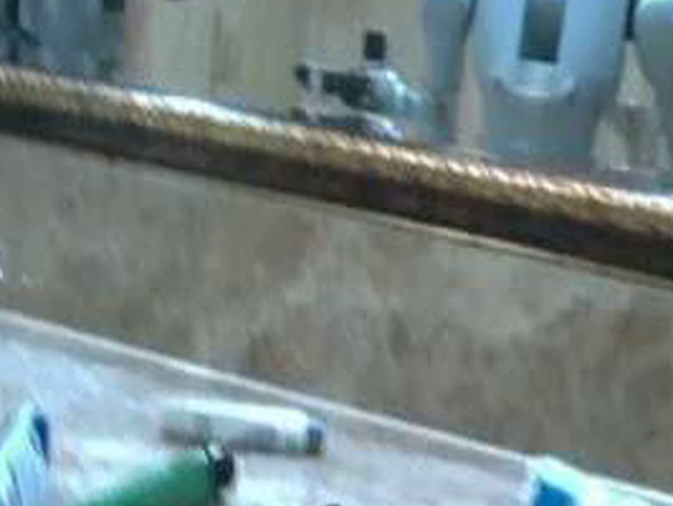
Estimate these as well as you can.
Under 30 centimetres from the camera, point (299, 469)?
no

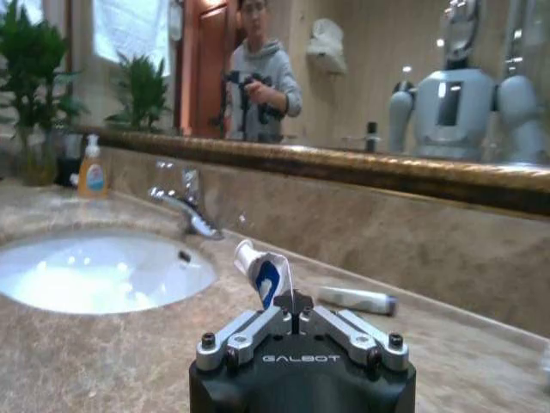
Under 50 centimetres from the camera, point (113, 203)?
no

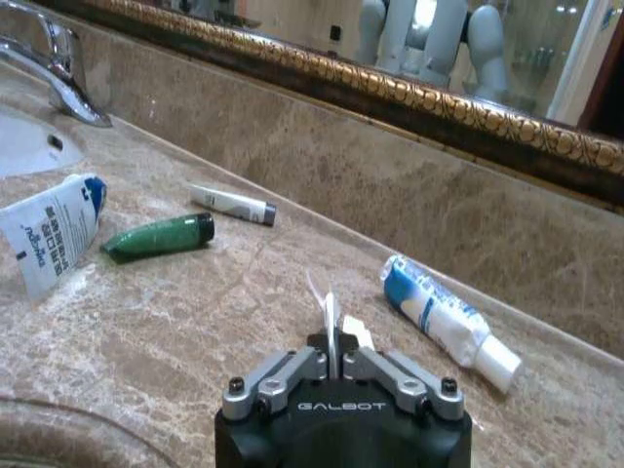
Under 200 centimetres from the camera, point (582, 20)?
yes

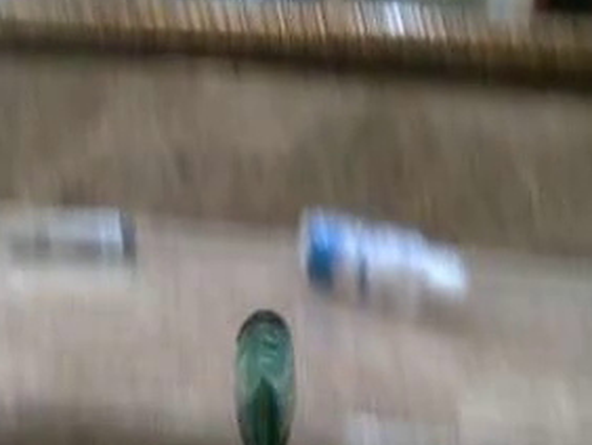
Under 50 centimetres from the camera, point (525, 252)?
no

